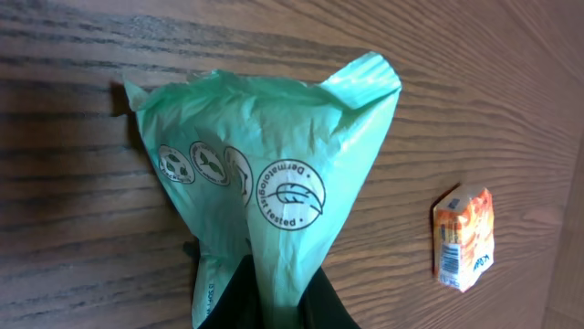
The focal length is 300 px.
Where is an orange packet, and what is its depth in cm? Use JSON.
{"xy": [463, 211], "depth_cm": 21.5}
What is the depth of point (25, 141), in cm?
8.5
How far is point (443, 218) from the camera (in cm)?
22.5
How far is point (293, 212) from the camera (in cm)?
6.4
